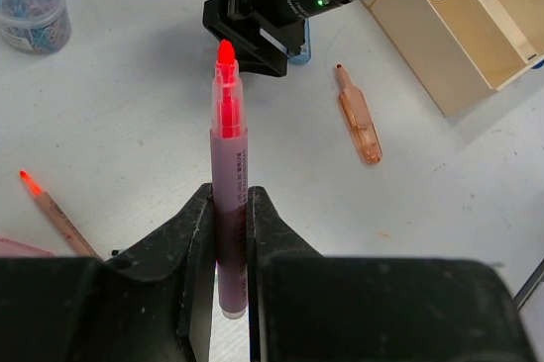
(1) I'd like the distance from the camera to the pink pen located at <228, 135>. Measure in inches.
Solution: 4.3 in.
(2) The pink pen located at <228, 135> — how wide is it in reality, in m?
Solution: 0.010 m.
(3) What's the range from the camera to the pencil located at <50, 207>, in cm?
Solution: 31.0 cm.
